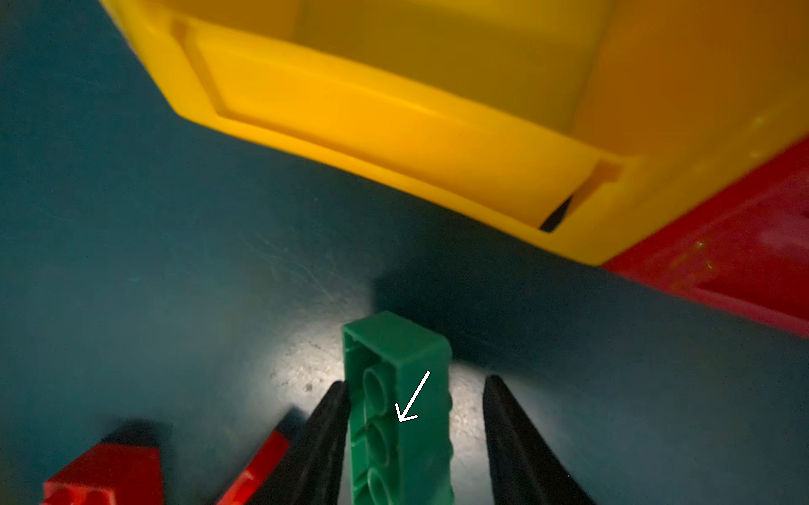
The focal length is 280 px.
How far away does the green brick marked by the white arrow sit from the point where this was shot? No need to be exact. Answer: about 0.07 m
